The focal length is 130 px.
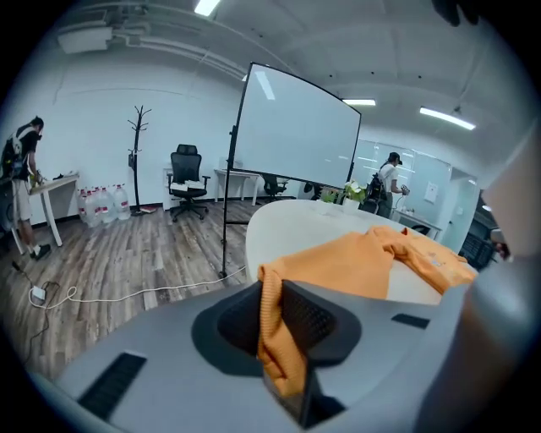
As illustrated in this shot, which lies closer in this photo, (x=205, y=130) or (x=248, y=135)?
(x=248, y=135)

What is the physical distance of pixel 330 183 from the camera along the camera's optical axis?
1.21 metres

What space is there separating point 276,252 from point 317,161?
1.12 m

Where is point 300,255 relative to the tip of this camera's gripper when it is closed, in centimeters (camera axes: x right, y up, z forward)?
(2.9, 0.6, 4.4)

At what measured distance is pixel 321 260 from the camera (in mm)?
151

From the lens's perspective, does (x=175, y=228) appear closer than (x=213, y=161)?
Yes

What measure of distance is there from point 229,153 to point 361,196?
86.3cm

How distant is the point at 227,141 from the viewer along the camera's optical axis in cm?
244.7

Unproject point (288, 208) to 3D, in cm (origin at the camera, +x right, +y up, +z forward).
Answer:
(6.3, 3.5, 44.4)

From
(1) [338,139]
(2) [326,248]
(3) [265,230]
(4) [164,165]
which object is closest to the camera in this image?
(2) [326,248]

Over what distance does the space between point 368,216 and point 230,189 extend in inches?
114.71

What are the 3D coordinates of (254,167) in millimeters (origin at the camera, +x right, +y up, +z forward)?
(-123, 395, 934)

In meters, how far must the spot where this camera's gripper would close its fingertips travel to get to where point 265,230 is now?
0.15

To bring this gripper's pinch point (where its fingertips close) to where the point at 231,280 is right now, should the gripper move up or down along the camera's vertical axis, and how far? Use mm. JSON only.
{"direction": "down", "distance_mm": 462}

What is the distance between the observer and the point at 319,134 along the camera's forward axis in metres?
0.96

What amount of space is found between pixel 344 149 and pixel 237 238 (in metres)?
1.58

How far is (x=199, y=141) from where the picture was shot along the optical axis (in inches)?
80.76

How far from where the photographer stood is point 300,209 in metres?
0.46

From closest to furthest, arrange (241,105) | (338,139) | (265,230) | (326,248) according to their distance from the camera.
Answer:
(326,248) → (265,230) → (241,105) → (338,139)

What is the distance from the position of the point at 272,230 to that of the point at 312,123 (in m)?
1.11

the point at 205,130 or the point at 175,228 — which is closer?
the point at 175,228

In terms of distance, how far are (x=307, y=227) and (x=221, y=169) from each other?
8.599ft

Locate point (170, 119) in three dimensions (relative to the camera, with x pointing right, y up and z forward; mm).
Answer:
(-1749, 1721, 1529)

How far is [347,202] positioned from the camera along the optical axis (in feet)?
1.72

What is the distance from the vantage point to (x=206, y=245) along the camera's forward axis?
4.291 feet

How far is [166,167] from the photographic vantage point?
5.416 feet

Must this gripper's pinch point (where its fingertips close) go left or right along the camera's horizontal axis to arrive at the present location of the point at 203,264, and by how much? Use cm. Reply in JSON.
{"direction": "left", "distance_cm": 62.7}
